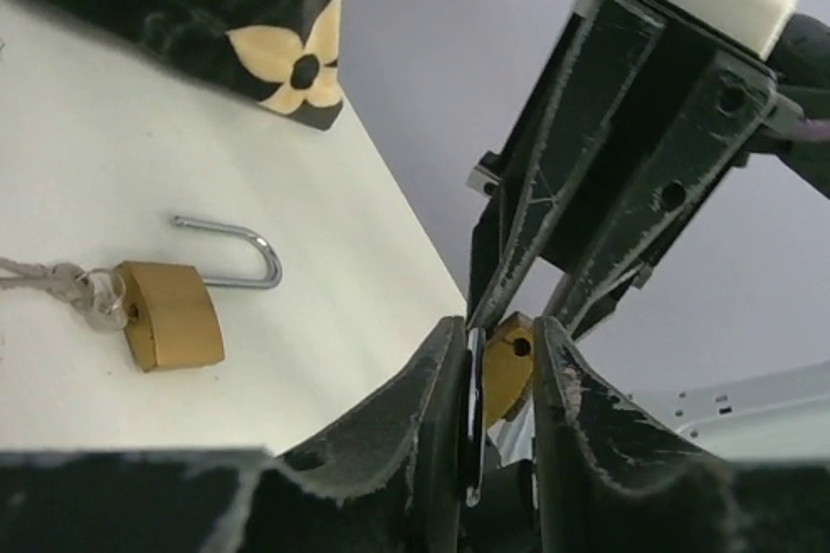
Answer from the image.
(1) how far r the fingers from the open-shackled brass padlock at (172, 318)
No need to be exact.
Solution: Distance is 242 mm.
(2) How far is the thin key at (471, 424) laterally from where the fingertips are? No need to be exact.
Solution: Just about 6 mm to the left.
